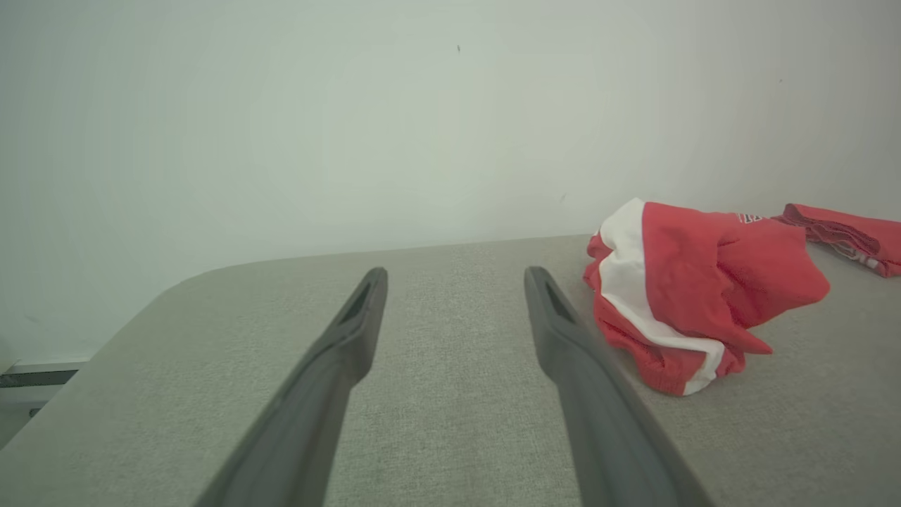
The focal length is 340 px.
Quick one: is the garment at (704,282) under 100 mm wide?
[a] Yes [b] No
[b] No
